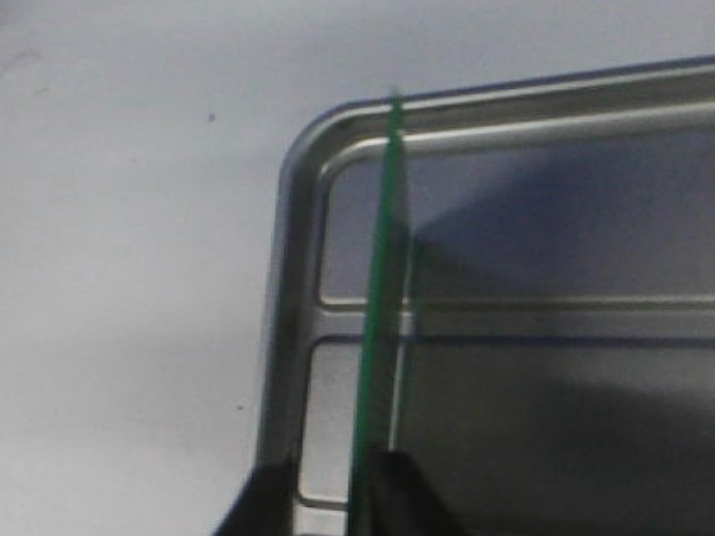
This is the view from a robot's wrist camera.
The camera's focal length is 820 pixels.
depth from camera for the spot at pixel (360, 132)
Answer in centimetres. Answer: 19.3
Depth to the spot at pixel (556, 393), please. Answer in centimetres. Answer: 16.4
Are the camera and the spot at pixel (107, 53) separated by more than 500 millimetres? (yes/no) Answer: no
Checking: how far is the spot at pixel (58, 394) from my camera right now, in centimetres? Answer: 21.4
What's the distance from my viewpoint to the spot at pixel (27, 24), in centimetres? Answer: 25.5
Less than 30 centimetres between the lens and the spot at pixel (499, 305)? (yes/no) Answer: yes
